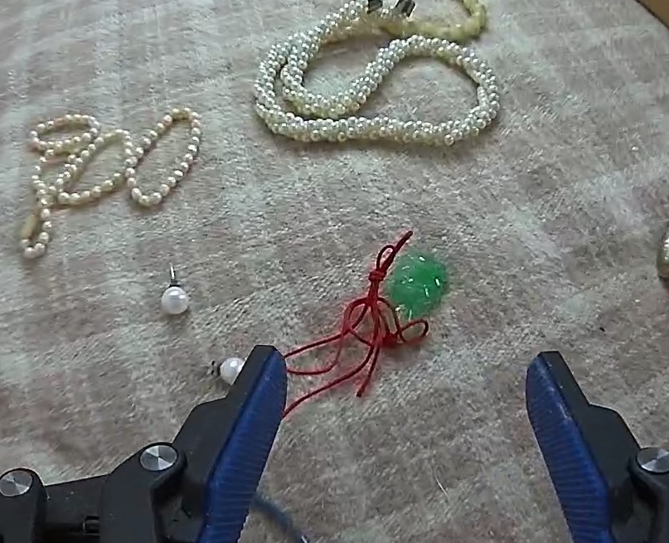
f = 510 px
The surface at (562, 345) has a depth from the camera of 155mm.
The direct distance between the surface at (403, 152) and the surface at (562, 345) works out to 90mm.
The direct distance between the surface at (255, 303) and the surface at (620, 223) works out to 137mm.
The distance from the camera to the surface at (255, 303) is 162mm.
